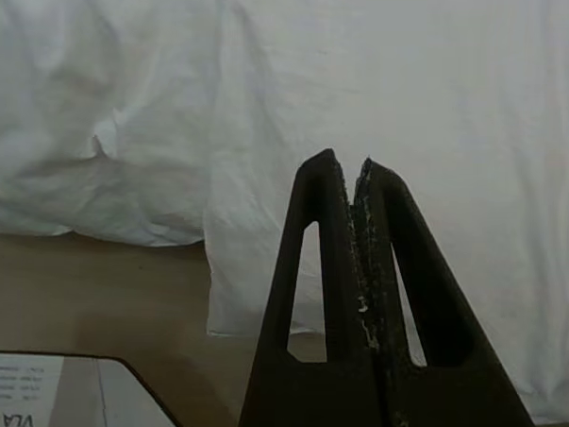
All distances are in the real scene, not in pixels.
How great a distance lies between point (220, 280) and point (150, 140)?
0.144 m

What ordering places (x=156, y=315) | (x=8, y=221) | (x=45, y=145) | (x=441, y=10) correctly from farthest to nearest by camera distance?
(x=156, y=315), (x=8, y=221), (x=45, y=145), (x=441, y=10)

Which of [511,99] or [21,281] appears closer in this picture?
[511,99]

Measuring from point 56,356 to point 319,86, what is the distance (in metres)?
0.422

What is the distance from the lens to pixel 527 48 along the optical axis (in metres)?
0.415

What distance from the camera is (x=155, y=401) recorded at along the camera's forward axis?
25.07 inches

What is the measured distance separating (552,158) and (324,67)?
0.181 meters

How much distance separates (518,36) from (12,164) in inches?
19.03

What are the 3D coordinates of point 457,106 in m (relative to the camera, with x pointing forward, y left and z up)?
(0.431, -0.124, 0.077)

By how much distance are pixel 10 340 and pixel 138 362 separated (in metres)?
0.200

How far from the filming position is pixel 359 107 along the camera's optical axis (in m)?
0.443

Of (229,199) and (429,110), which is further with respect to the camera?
(229,199)

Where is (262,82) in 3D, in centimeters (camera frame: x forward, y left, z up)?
(46.3, 1.6, 9.9)

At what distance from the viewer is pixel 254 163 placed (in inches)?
19.16

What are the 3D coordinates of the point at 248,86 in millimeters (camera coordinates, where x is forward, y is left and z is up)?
(469, 27, 98)

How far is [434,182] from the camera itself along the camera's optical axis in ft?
1.455

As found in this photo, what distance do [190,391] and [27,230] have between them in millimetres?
327

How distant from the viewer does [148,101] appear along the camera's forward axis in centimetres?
53.2

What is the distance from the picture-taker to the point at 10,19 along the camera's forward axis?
0.524 m

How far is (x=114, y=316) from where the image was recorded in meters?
0.945

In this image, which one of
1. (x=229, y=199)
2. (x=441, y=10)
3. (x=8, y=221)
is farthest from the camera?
(x=8, y=221)

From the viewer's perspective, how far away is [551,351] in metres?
0.493
